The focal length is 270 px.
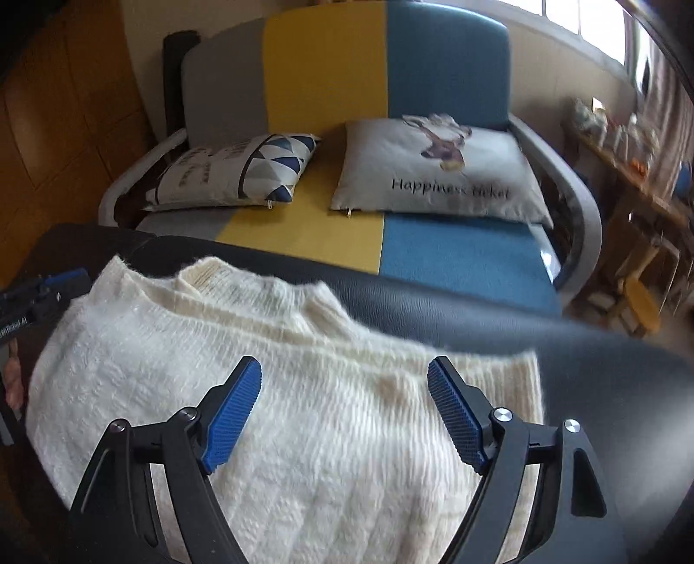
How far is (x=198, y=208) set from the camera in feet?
2.201

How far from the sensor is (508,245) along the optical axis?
492 millimetres

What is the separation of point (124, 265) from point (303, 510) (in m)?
0.270

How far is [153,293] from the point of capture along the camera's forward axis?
18.5cm

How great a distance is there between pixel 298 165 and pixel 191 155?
377 millimetres

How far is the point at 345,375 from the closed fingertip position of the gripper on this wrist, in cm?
1.8

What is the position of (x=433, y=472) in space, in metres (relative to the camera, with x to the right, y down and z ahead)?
(0.045, 0.089, 0.102)

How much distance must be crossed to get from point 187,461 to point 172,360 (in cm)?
11.4

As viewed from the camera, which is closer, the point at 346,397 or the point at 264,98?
the point at 346,397

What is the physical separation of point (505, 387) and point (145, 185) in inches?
39.83

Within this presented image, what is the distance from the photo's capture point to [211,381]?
134mm

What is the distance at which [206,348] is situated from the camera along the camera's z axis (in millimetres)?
149

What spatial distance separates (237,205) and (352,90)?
1.534 ft

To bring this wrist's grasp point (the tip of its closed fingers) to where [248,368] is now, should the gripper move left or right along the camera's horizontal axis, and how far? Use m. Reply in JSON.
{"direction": "left", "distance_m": 0.038}

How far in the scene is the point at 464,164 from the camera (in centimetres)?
50.7

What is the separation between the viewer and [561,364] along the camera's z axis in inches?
6.04

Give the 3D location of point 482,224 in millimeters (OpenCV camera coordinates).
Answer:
(323, -148, 537)

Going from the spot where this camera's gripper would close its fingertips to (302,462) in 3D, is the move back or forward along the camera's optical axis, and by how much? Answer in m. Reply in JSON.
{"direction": "back", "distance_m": 0.021}

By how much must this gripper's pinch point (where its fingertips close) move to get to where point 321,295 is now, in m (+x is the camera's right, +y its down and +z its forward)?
(-0.016, -0.032, 0.060)

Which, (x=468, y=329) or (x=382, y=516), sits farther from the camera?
(x=468, y=329)

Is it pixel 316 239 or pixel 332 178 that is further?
pixel 332 178

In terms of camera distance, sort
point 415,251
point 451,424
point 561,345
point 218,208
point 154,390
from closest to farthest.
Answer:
point 451,424
point 154,390
point 561,345
point 415,251
point 218,208

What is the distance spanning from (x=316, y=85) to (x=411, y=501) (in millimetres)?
883

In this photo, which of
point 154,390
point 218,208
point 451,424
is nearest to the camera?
point 451,424

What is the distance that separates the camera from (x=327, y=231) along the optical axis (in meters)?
0.551

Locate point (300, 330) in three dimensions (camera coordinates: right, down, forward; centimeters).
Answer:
(-2.6, 2.6, 16.8)

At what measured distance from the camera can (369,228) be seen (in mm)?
548
